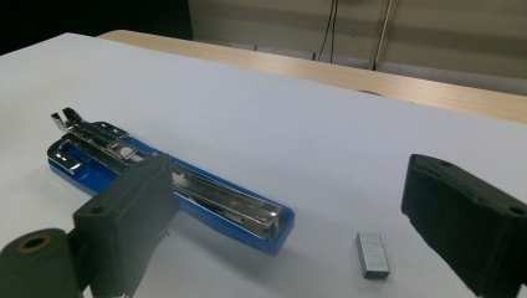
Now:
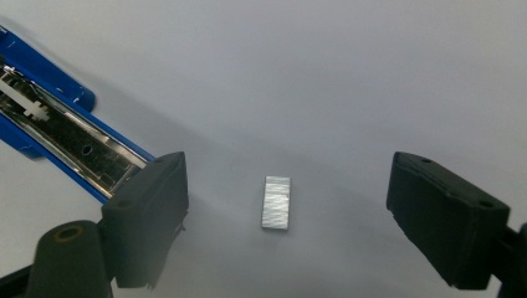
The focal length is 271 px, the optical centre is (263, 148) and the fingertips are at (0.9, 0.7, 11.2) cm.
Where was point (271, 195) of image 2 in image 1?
[367, 246]
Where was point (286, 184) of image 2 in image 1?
[376, 236]
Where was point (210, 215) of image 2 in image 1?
[315, 268]
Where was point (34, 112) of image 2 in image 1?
[180, 181]
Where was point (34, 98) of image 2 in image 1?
[179, 172]
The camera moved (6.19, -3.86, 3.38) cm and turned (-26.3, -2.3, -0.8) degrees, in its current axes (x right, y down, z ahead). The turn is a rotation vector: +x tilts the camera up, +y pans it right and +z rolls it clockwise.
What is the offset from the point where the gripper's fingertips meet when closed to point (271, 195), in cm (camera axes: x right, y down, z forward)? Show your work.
In image 1: (367, 246)
Lens distortion: small
With the camera's turn undone = (367, 246) rotated by (26.3, 2.3, 0.8) degrees = (373, 119)
Shift in x = 373 - 271 = 102 px
Pixels from centre = 373 - 263 = 110 px
Depth = (focal length * move right - pixels from centre * move ahead) / shift = (271 * 6.19 - 110 * 3.38) / 102 = (1677.49 - 371.8) / 102 = 1305.69 / 102 = 12.8 cm
Right of the camera = (x - centre x) * depth / focal length = (271 - 263) * 12.8 / 271 = 0.4 cm
Down from the camera = (y - centre y) * depth / focal length = (195 - 148) * 12.8 / 271 = 2.2 cm
From the fingertips = (right, down, depth) - fingertips = (0.4, 2.2, 12.8) - (0.9, 0.7, 11.2) = (-0.5, 1.5, 1.6) cm
Between the fingers? no
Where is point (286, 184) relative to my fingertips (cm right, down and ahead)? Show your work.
In image 1: (376, 236)
Lens distortion: small
With the camera's turn undone = (376, 236) rotated by (26.3, 2.3, 0.8) degrees = (384, 110)
Shift in x = 384 - 286 = 98 px
Pixels from centre = 384 - 263 = 121 px
Depth = (focal length * move right - pixels from centre * move ahead) / shift = (271 * 6.19 - 121 * 3.38) / 98 = (1677.49 - 408.98) / 98 = 1268.51 / 98 = 12.9 cm
Right of the camera = (x - centre x) * depth / focal length = (286 - 263) * 12.9 / 271 = 1.1 cm
Down from the camera = (y - centre y) * depth / focal length = (184 - 148) * 12.9 / 271 = 1.7 cm
From the fingertips = (right, down, depth) - fingertips = (1.1, 1.7, 12.9) - (0.9, 0.7, 11.2) = (0.2, 1.0, 1.7) cm
Between the fingers? maybe
